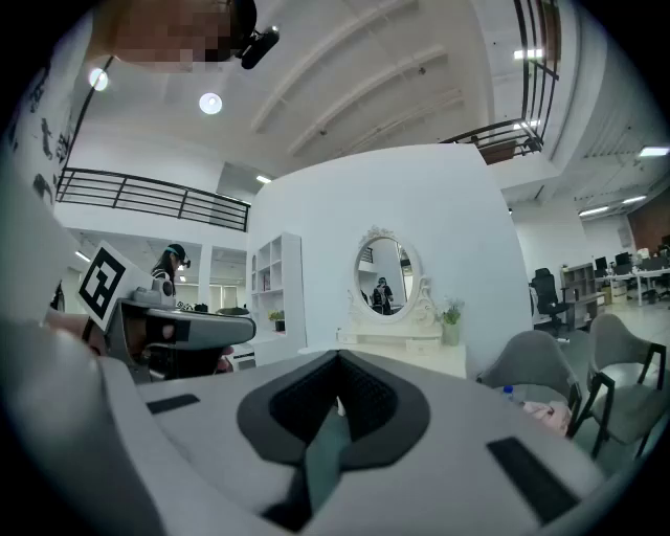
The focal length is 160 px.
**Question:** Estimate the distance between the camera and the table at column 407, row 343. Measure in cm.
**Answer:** 78 cm

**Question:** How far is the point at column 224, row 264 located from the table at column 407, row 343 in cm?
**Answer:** 472 cm

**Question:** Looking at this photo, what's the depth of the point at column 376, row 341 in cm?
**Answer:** 102 cm

